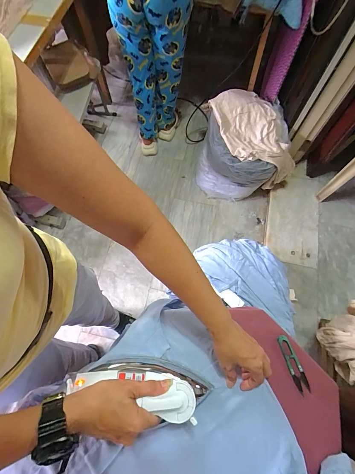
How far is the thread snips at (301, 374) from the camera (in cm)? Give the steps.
Edges: (279, 336), (303, 394)
True span ≈ 12.2 cm
Apparent span = √((303 - 279)² + (394 - 336)²) = 63 px
Focal length ≈ 240 px
Depth = focal length × true span / apparent span = 240 × 12.2 / 63 = 46.5 cm
